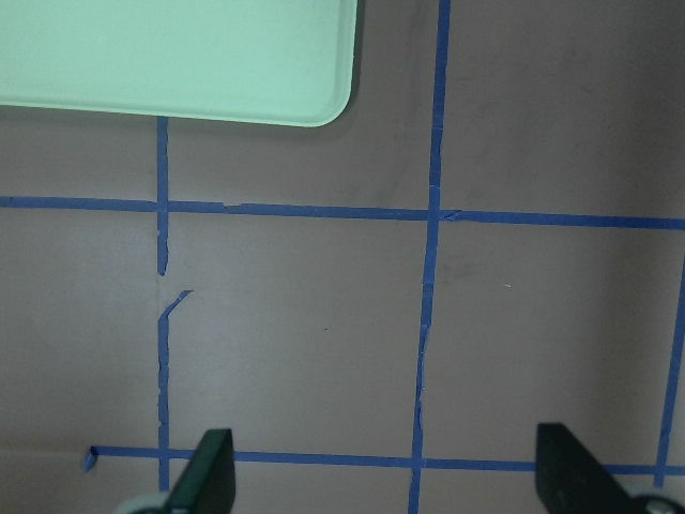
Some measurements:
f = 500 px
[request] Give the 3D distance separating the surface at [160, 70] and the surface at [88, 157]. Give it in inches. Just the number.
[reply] 4.0
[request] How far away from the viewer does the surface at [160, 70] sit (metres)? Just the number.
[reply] 0.428
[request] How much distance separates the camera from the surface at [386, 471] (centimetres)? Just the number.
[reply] 47.4
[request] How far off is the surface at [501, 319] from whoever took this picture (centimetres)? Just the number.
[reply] 45.6
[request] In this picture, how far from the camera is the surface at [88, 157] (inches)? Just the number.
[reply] 17.3
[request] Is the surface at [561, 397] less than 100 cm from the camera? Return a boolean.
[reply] True
